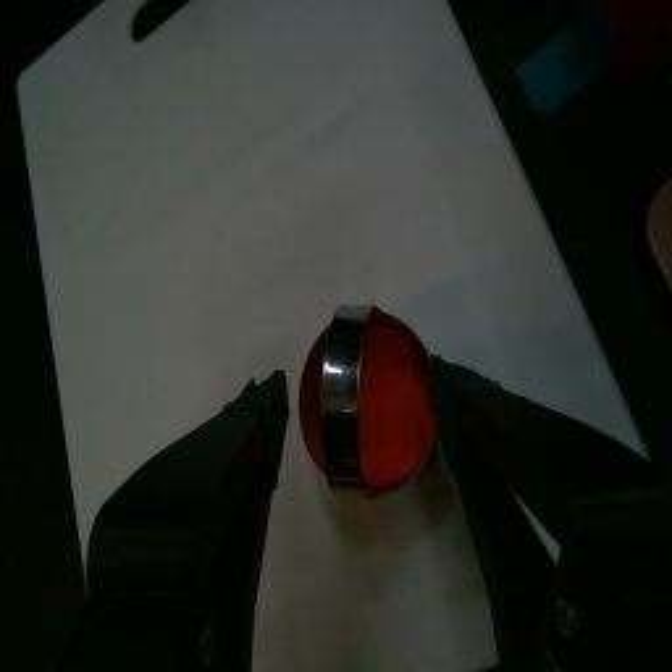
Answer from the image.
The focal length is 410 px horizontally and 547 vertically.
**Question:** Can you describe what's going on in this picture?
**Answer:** In a dimly lit scene, two black gripper fingers are positioned on either side of a rounded red object with a silvery band around it. Beneath them is a pale board with a handle hole, surrounded by darkness, with a bit of blue material near the top right.

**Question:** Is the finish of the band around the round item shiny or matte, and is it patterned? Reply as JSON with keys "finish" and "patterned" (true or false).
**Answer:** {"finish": "shiny", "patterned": false}

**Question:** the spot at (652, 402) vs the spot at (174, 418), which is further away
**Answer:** the spot at (174, 418)

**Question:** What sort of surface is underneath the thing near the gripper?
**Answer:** It is on a flat white board that looks like a cutting board, with a slot-shaped handle hole at one end.

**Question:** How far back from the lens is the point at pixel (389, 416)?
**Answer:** about 0.137 meters

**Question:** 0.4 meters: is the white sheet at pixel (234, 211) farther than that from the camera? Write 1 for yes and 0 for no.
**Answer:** 0

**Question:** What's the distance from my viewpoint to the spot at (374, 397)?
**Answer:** about 0.136 meters

